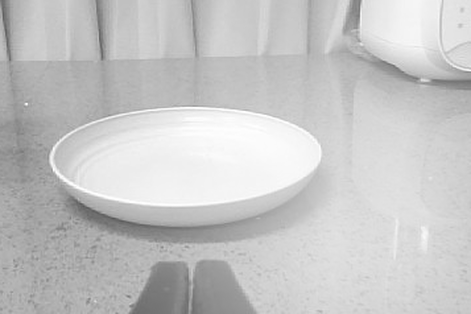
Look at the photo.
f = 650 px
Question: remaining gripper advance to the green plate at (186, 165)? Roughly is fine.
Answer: 362 mm

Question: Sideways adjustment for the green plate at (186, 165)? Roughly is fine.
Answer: left by 5 mm

